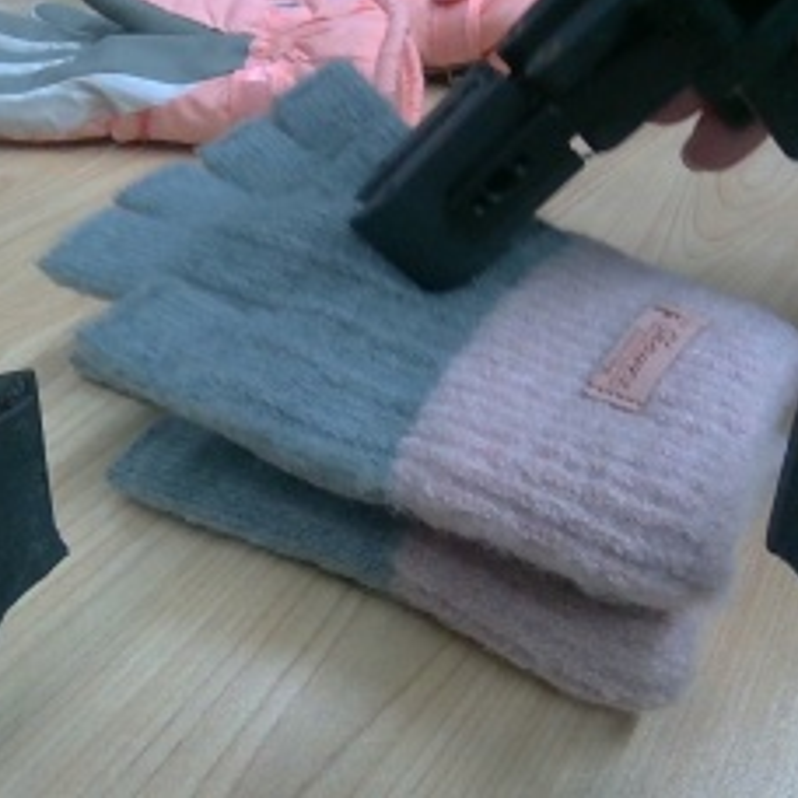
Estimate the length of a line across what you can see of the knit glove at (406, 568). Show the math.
Real size ≈ 11.7 cm
Edge pixels: (117, 463), (689, 672)
Apparent size = √((689 − 117)² + (672 − 463)²) = 609 px
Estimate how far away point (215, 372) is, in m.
0.143
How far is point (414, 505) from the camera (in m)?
0.126
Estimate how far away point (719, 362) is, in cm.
12.8
